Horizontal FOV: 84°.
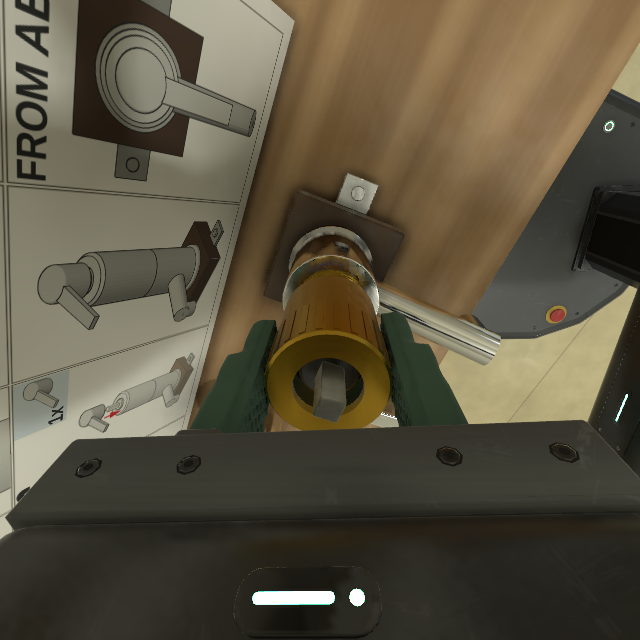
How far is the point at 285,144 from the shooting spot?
0.787ft

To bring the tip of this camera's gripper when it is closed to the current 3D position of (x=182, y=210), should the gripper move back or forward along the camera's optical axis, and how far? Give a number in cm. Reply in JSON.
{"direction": "forward", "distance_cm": 4.6}

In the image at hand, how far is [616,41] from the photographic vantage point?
0.693 ft

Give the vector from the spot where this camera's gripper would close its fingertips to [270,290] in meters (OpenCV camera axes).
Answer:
(-0.041, -0.029, 0.101)

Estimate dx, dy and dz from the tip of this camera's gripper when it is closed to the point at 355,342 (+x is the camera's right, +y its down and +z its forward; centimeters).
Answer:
(0.8, 0.0, -4.5)

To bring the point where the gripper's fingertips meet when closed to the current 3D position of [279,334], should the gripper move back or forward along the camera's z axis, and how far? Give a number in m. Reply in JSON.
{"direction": "back", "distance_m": 0.029}

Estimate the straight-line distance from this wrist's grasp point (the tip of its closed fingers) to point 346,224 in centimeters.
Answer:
10.8

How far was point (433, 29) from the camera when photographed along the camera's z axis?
211 millimetres

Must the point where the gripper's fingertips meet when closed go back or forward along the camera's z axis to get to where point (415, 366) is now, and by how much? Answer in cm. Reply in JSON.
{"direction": "back", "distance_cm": 4.7}

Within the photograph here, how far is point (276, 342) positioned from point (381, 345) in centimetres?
3.8

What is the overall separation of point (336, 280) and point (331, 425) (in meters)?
0.066

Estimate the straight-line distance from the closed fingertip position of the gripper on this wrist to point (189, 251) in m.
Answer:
0.123

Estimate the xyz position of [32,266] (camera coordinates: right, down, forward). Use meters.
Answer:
(-0.128, -0.024, 0.159)

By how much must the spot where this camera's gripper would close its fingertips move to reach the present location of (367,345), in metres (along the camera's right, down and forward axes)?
(0.012, 0.001, -0.044)

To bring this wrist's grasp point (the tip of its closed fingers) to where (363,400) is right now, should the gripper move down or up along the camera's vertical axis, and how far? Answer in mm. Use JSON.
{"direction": "down", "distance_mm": 22}

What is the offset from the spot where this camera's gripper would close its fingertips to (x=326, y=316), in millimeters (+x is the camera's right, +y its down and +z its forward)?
(-2, -8, -35)

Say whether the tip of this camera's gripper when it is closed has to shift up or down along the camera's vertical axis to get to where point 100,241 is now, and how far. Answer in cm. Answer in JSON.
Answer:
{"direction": "up", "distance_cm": 4.7}

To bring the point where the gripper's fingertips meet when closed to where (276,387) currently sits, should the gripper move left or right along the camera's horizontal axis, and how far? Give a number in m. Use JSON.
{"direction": "left", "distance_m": 0.020}

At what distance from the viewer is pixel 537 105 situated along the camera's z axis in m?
0.226
